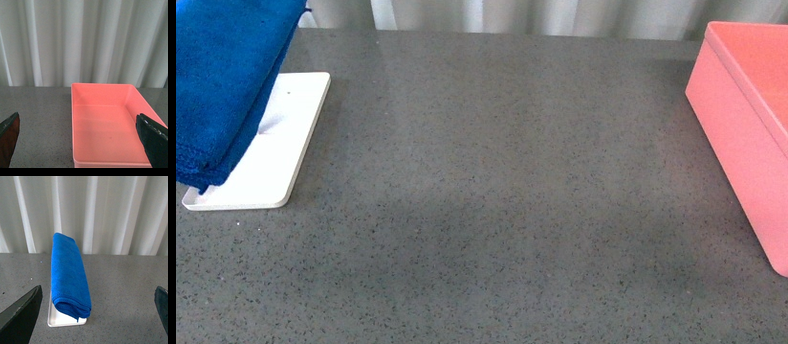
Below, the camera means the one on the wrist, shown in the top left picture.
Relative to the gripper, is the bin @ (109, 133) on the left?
no
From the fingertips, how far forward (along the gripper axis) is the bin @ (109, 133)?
approx. 24.3 cm
